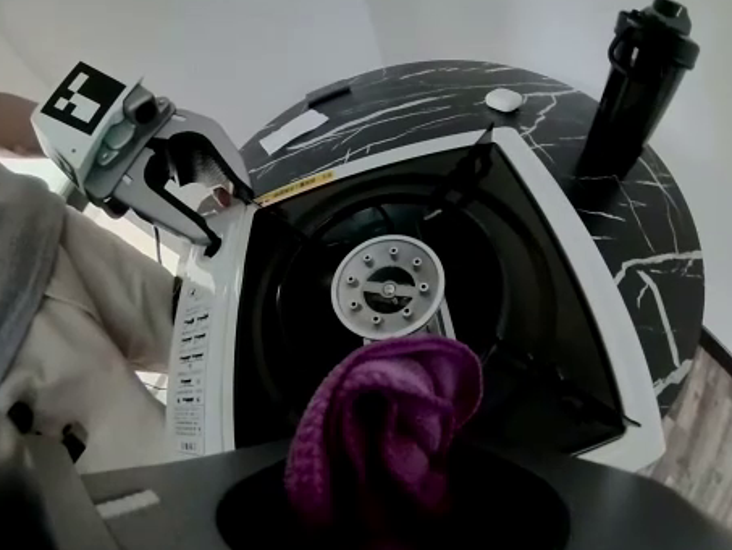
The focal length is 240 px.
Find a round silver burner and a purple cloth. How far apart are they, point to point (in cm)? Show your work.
Round silver burner: pixel (388, 285), depth ~ 14.2 cm
Purple cloth: pixel (364, 481), depth ~ 7.2 cm
Difference in the image plane ~ 7.3 cm
Depth difference = 14.2 - 7.2 = 7.0 cm
Straight-line distance = sqrt(difference in the image plane**2 + depth difference**2) = sqrt(7.3**2 + 7.0**2) = 10.1 cm
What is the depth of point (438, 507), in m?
0.07
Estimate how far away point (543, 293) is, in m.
0.11
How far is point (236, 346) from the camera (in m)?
0.14
